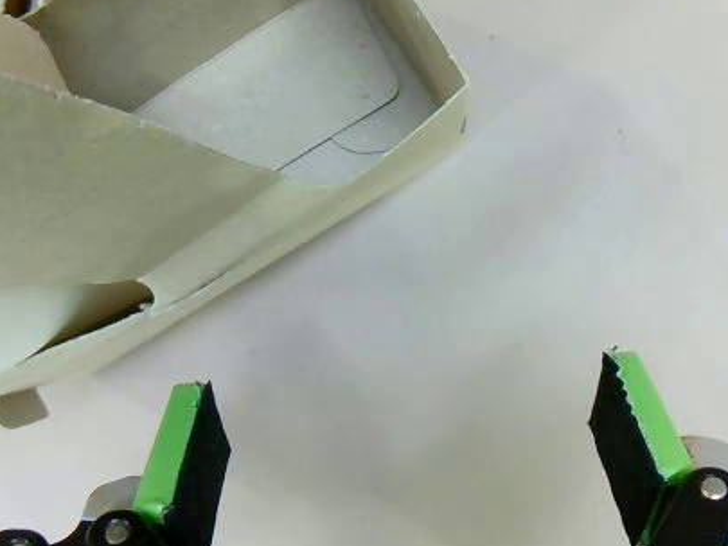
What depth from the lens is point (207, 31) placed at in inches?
8.98

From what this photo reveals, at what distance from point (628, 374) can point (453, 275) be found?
12.0 cm

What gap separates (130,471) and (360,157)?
0.164 m

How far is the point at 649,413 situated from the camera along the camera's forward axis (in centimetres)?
11.1

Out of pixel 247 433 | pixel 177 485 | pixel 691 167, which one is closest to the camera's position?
pixel 177 485

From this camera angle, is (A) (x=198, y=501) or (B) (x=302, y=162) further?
(B) (x=302, y=162)

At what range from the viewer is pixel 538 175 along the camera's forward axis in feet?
0.764

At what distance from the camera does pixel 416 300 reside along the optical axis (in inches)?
9.48

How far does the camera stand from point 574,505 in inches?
9.18

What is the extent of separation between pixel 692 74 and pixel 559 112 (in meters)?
0.058

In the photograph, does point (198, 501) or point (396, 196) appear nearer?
point (198, 501)

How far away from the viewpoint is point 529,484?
236 millimetres

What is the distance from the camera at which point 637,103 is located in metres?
0.227

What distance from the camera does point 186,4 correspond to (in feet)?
0.662

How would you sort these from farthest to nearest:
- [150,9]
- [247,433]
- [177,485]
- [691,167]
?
[247,433] > [691,167] > [150,9] > [177,485]

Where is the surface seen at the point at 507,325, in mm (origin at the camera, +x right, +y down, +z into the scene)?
(53, 20, 236)

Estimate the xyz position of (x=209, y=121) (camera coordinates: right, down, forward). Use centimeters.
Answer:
(-6.2, -6.0, 25.1)

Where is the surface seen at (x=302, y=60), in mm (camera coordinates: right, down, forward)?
(-24, -83, 244)

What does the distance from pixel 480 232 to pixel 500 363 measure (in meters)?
0.049

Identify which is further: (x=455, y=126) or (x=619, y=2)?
(x=619, y=2)

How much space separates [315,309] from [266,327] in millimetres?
21

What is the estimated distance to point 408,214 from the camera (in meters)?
0.240

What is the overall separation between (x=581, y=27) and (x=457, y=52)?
50 millimetres
